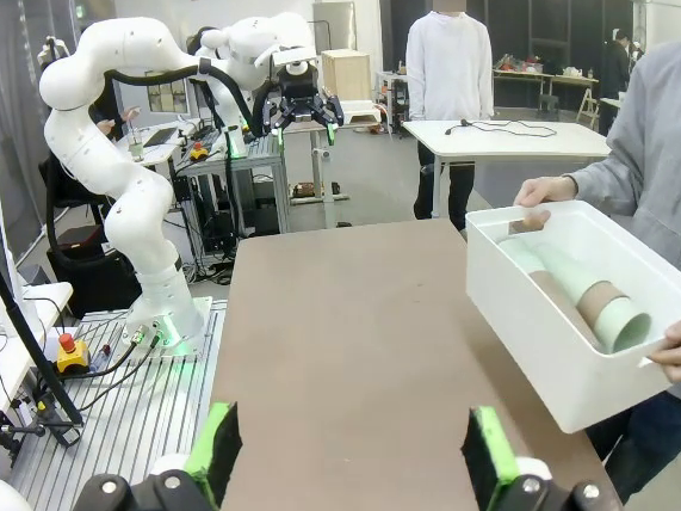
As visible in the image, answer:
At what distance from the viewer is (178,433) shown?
818mm

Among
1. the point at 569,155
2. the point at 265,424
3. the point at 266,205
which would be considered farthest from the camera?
the point at 266,205

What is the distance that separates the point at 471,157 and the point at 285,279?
42.52 inches

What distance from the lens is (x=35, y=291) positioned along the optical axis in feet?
3.584

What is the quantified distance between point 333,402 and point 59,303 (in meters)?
0.883

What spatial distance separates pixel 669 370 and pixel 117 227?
969mm

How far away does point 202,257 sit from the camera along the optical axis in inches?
101.87

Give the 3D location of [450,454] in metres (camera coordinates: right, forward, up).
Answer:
(0.154, 0.540, -0.268)

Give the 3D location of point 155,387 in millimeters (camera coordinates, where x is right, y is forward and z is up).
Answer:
(-432, 925, -307)

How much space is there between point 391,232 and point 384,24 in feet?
13.654

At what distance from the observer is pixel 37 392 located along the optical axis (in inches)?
34.00

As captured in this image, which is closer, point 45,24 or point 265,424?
point 265,424

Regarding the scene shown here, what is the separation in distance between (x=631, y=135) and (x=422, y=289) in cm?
50.3

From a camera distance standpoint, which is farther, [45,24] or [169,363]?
[45,24]

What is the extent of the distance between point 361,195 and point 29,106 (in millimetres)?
3124

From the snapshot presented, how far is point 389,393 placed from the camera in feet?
2.166

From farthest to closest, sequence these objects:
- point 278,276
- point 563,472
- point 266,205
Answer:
point 266,205 > point 278,276 > point 563,472

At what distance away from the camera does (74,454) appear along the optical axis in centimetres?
74.8

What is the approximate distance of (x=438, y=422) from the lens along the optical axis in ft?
1.942

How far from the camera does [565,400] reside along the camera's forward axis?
0.425 m

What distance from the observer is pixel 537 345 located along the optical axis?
48.3cm

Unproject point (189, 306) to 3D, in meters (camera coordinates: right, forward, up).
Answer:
(-0.381, 1.047, -0.126)

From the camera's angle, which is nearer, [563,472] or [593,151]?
[563,472]
